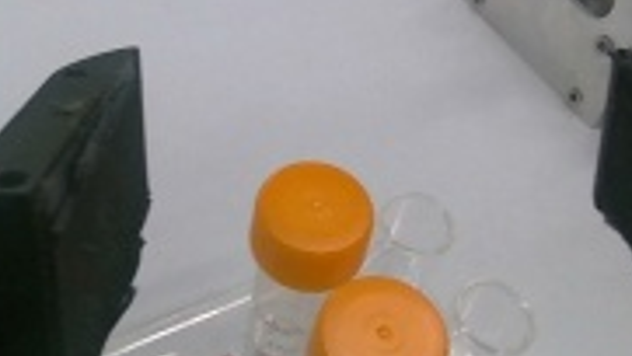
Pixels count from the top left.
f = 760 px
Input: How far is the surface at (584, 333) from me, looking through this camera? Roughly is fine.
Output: It's about 27 cm away.
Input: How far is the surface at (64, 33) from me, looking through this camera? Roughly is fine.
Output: It's about 32 cm away.
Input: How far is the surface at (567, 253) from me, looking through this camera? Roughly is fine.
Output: It's about 29 cm away.
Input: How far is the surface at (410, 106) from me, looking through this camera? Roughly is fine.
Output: It's about 32 cm away.
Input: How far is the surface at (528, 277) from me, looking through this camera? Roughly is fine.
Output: It's about 28 cm away.
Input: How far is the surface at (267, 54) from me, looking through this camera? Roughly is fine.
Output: It's about 33 cm away.
